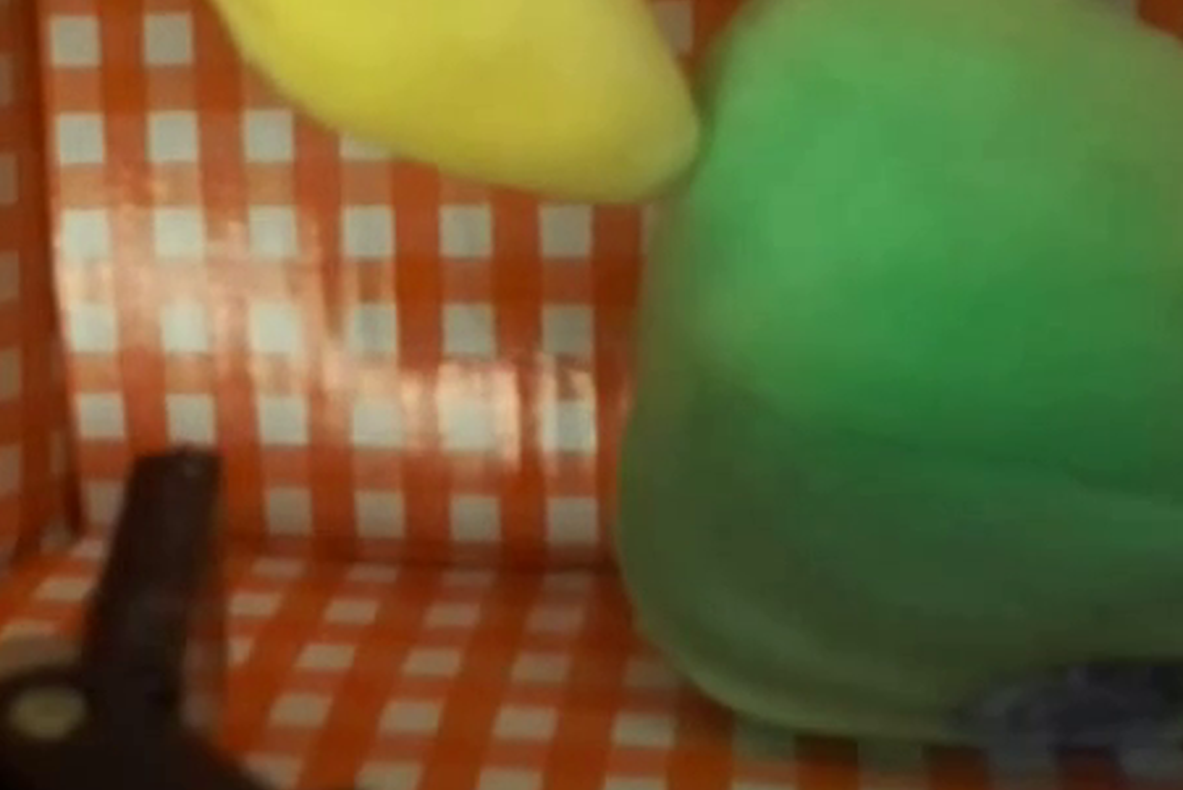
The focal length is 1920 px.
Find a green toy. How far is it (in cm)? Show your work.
Pixel: (1037, 303)
Endpoints: (1059, 740), (1158, 36)
Apparent span = sqrt((1158 - 1059)**2 + (740 - 36)**2) = 711 px
Real span ~ 5.8 cm
Distance from the camera = focal length * real span / apparent span = 1920 * 5.8 / 711 = 15.7 cm
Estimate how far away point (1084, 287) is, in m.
0.145
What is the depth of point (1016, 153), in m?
0.147
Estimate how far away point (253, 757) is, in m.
0.169
